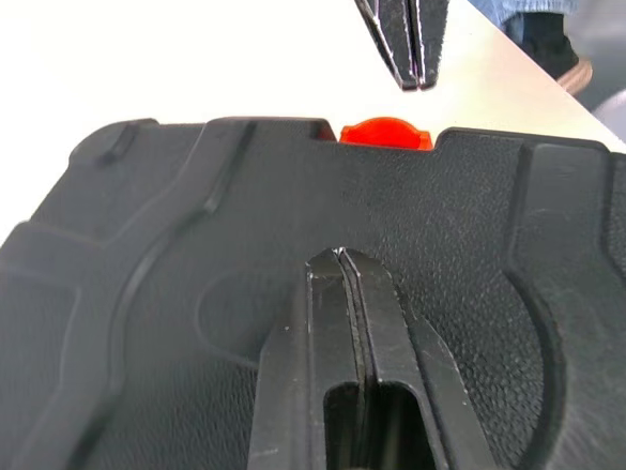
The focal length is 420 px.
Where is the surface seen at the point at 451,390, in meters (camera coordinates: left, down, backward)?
(-0.020, 0.022, -0.061)

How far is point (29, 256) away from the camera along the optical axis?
14.4 cm

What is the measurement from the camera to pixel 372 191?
0.399 ft

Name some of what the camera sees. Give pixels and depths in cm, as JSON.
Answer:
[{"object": "latch", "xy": [385, 132], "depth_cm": 15.9}]

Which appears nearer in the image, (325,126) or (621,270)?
(621,270)

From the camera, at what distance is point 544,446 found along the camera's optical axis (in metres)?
0.09

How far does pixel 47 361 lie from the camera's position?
11.7cm

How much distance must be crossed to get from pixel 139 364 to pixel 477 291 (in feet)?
0.28

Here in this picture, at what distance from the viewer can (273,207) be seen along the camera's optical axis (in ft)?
0.42

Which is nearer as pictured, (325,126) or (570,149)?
(570,149)

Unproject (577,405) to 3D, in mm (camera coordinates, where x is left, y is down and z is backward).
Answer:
(-57, 37, -90)

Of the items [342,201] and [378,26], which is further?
[342,201]

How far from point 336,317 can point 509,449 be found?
48 mm

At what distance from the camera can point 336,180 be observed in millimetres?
127

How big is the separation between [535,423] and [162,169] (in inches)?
5.22

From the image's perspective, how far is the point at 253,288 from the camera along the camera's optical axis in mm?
112

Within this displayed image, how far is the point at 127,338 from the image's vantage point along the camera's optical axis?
0.370 feet

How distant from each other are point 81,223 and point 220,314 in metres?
0.07
